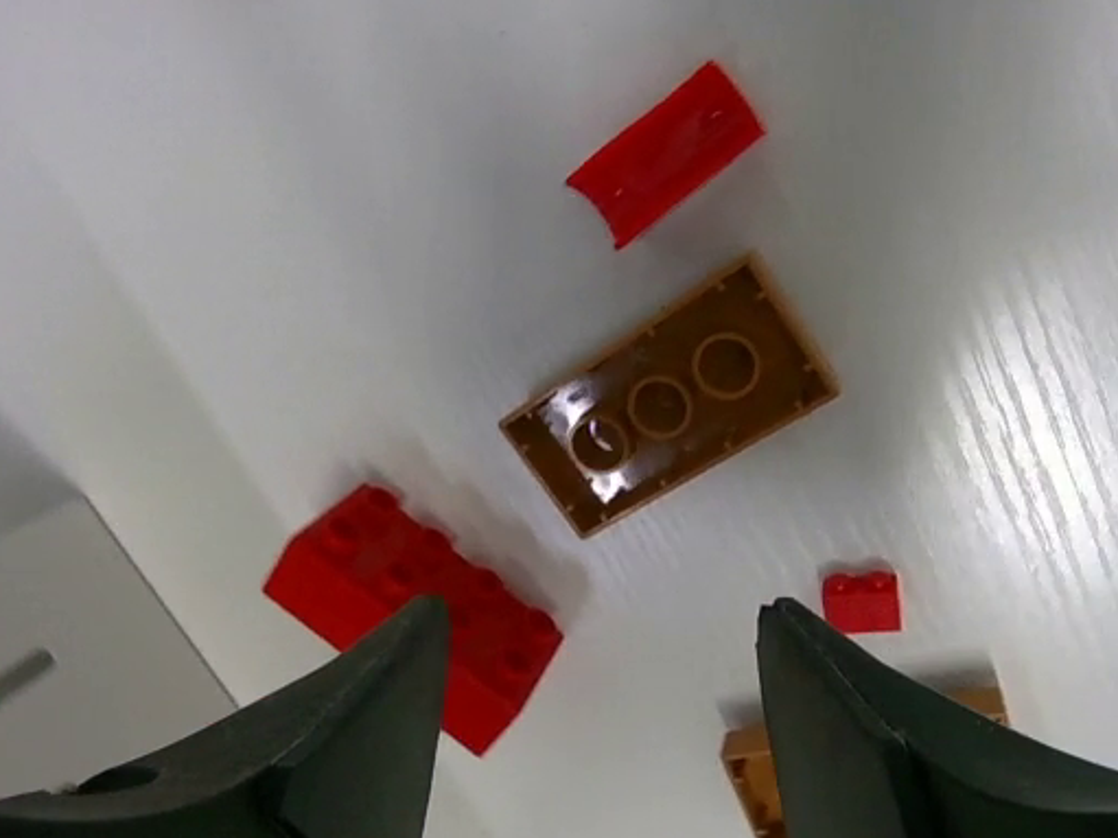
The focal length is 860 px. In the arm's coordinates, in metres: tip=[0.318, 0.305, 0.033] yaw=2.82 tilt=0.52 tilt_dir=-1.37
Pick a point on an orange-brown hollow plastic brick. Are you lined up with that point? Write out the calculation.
Orange-brown hollow plastic brick: pixel (712, 377)
Where the gripper would land: (664, 499)
Offset right in the picture ≈ 0.011 m
Offset up in the picture ≈ 0.031 m
Picture right, in the arm's axes = (cos(yaw), sin(yaw)) = (cos(2.82), sin(2.82)) = (-0.949, 0.316)
Picture up, in the arm's axes = (-sin(yaw), cos(yaw)) = (-0.316, -0.949)
Move = offset right · picture right + offset up · picture up = 0.011 · (-0.949, 0.316) + 0.031 · (-0.316, -0.949) = (-0.020, -0.026) m
New position = tip + move = (0.318, 0.305) + (-0.020, -0.026) = (0.298, 0.279) m
Distance to move = √((-0.020)² + (-0.026)²) = 0.033 m
Lined up (within 0.02 m)? 0.033 ≥ 0.02, so no
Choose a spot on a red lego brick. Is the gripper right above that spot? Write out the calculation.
Red lego brick: pixel (705, 125)
Where the gripper would land: (664, 499)
Offset right in the picture ≈ 0.008 m
Offset up in the picture ≈ 0.077 m
Picture right, in the arm's axes = (cos(yaw), sin(yaw)) = (cos(2.82), sin(2.82)) = (-0.949, 0.316)
Picture up, in the arm's axes = (-sin(yaw), cos(yaw)) = (-0.316, -0.949)
Move = offset right · picture right + offset up · picture up = 0.008 · (-0.949, 0.316) + 0.077 · (-0.316, -0.949) = (-0.032, -0.071) m
New position = tip + move = (0.318, 0.305) + (-0.032, -0.071) = (0.286, 0.234) m
Distance to move = √((-0.032)² + (-0.071)²) = 0.078 m
Lined up (within 0.02 m)? 0.078 ≥ 0.02, so no
